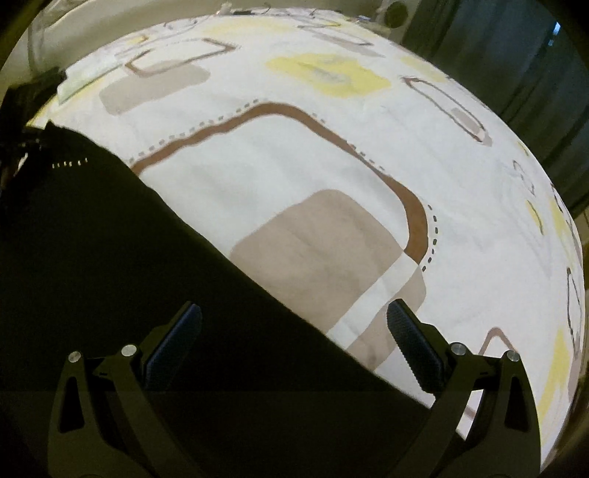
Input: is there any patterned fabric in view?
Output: yes, there's fabric with a printed pattern of rounded shapes.
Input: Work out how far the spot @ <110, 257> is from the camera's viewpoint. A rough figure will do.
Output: The picture puts the spot @ <110, 257> at a depth of 12 centimetres.
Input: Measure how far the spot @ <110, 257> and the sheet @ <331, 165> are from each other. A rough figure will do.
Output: The real-world distance between the spot @ <110, 257> and the sheet @ <331, 165> is approximately 20 centimetres.
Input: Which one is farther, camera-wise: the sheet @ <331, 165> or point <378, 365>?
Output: Looking at the sheet @ <331, 165> and point <378, 365>, the one further back is the sheet @ <331, 165>.
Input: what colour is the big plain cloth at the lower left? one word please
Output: black
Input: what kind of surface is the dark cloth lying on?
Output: a bed-like surface with a printed sheet
